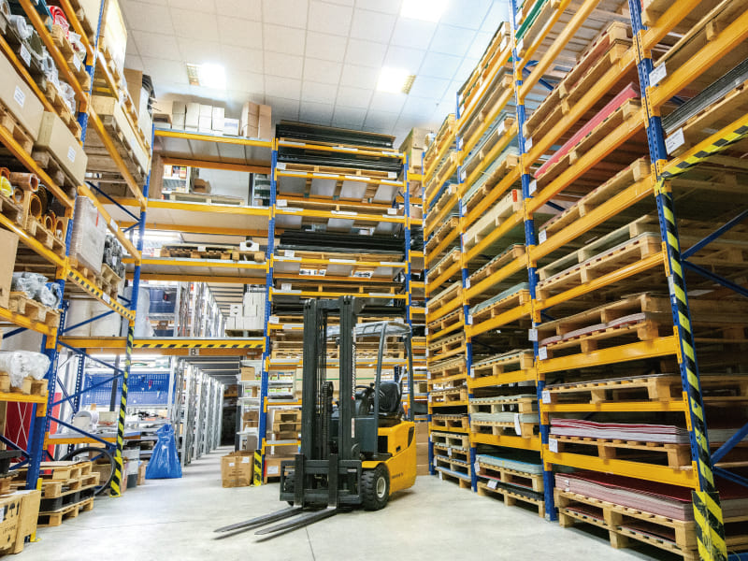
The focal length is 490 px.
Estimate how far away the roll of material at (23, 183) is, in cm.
444.5
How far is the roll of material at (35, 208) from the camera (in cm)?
491.8
